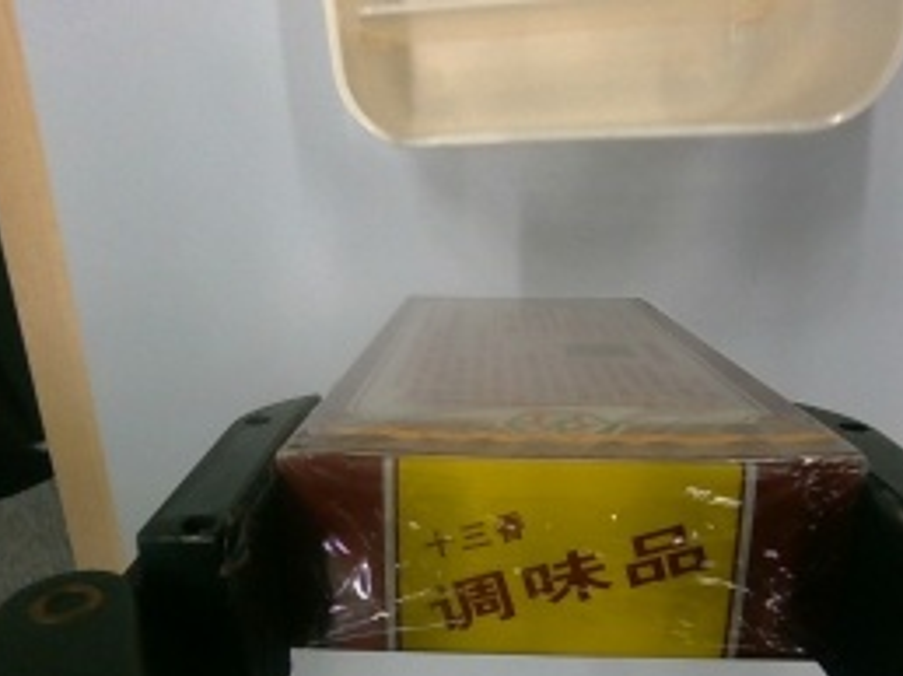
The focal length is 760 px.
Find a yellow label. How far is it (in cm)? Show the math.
Location: (565, 555)
Edges: (398, 553), (737, 561)
Apparent size = sqrt((737 - 398)**2 + (561 - 553)**2) = 339 px
Real size ~ 3.0 cm
Distance = focal length * real size / apparent size = 760 * 3.0 / 339 = 6.7 cm
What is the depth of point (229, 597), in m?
0.065
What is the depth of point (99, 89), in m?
0.268
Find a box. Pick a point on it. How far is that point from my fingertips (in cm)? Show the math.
Where the fingertips would meet: at (528, 464), depth ~ 11.2 cm
Box: at (568, 495), depth ~ 6.5 cm
Ahead = object depth - fingertip depth = 6.5 - 11.2 = -4.7 cm
Right of the fingertips ~ 0.0 cm
Down from the fingertips ~ 0.0 cm
Distance = sqrt(ahead**2 + right**2 + down**2) = sqrt((-4.7)**2 + 0.0**2 + 0.0**2) = 4.7 cm
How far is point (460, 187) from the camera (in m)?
0.276
